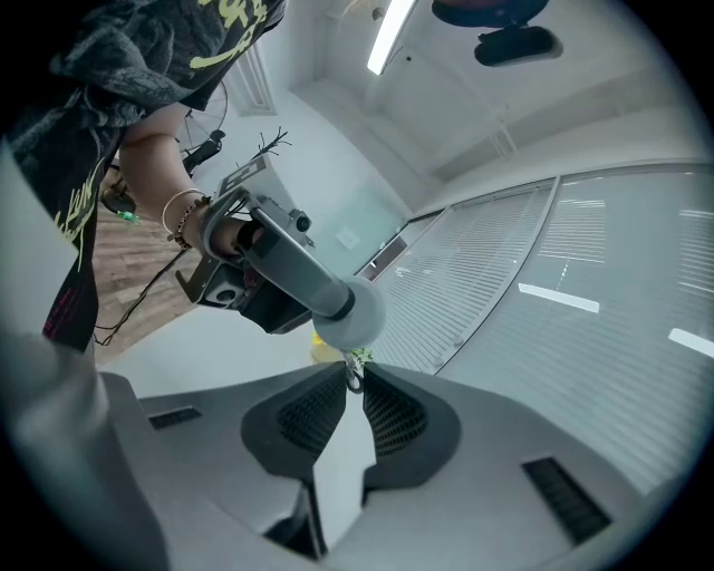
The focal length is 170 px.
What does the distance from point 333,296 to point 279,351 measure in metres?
0.385

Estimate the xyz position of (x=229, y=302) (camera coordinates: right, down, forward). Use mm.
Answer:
(-122, 22, 137)

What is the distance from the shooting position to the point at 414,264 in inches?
49.19

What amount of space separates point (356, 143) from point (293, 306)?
300.0 cm

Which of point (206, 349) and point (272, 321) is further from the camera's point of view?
point (206, 349)

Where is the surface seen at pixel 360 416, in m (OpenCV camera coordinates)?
(0.012, 0.401, 0.413)

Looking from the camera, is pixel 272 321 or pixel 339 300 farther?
pixel 272 321

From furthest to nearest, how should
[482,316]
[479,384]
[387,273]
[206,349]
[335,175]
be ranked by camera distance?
[335,175] → [387,273] → [482,316] → [479,384] → [206,349]

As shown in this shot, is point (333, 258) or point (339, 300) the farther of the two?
point (333, 258)

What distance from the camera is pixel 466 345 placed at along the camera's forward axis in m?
0.482

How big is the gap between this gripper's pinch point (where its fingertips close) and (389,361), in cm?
67.4

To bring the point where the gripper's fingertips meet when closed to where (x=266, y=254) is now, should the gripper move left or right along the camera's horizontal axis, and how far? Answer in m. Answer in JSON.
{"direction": "left", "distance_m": 0.051}

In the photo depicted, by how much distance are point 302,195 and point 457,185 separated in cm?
212.5

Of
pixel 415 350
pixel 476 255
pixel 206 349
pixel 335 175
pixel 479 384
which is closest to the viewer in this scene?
pixel 206 349

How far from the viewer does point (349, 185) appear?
89.29 inches

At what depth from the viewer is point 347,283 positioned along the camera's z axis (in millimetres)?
114

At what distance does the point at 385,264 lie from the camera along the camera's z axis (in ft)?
8.183

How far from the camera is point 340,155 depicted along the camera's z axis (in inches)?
86.11

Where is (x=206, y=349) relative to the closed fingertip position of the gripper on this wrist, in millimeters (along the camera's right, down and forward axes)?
(-254, 68, 116)

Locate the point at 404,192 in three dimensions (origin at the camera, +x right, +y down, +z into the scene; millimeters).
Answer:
(765, -1410, 2458)

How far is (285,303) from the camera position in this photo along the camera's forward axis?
6.03 inches

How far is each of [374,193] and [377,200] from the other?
0.115m

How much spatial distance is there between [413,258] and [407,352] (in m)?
0.880

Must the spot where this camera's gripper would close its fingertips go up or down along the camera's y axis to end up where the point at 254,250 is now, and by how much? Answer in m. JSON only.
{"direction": "up", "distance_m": 0.072}

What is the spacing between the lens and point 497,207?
92.4 cm

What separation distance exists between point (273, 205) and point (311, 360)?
465 mm

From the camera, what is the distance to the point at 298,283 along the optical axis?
0.332 ft
